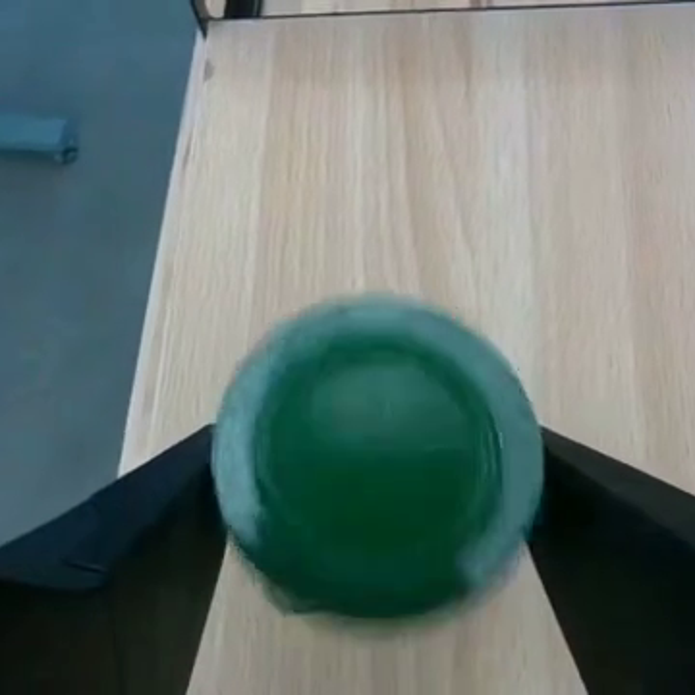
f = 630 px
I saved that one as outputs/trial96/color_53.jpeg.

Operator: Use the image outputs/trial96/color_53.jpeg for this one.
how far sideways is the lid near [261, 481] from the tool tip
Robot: 1.6 centimeters to the left
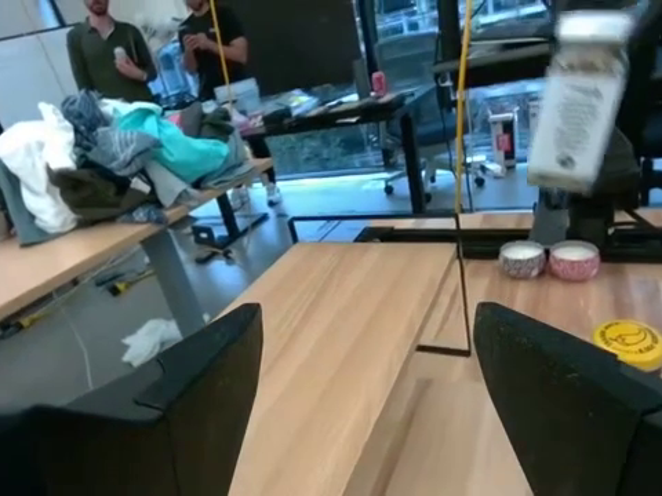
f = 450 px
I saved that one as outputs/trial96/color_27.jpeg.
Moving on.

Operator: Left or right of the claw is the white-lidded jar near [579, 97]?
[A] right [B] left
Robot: [A] right
